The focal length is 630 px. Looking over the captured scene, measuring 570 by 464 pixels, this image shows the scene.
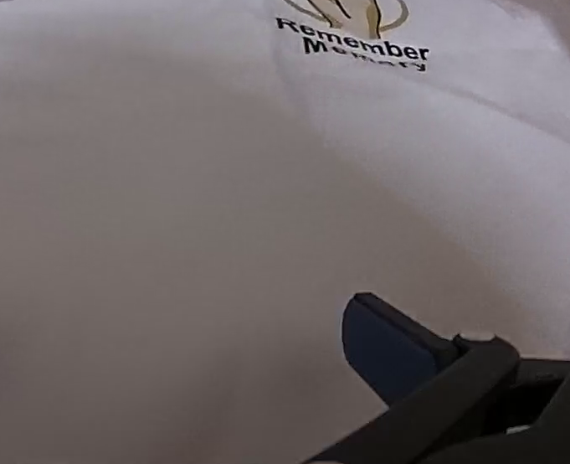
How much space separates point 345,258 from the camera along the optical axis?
19.1 cm

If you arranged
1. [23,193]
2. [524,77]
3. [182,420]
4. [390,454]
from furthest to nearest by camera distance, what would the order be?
[524,77] > [23,193] > [182,420] > [390,454]

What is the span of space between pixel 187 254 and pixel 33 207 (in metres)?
0.047

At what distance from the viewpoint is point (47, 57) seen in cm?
21.2

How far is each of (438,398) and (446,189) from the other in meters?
0.151

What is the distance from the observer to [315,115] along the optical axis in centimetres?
22.9

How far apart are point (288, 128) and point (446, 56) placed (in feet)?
0.357

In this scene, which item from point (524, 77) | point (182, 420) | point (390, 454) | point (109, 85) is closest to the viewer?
point (390, 454)

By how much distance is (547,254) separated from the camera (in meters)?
0.218

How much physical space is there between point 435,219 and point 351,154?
38mm

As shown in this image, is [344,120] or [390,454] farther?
[344,120]

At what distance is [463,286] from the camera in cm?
19.8

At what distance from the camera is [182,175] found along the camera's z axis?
0.194 m

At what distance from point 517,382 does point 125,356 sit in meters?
0.097

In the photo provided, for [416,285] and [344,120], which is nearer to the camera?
[416,285]

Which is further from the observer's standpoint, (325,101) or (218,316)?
(325,101)

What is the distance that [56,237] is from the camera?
166mm

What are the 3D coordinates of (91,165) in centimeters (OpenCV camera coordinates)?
(-6.0, -2.0, 18.6)

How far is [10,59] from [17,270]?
94 millimetres

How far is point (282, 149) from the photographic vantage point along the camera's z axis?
0.701 ft

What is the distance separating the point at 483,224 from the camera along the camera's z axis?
8.57 inches

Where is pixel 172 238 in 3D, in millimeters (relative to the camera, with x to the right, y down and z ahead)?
(-32, 2, 178)

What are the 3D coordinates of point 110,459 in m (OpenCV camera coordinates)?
(-0.038, 0.053, 0.134)
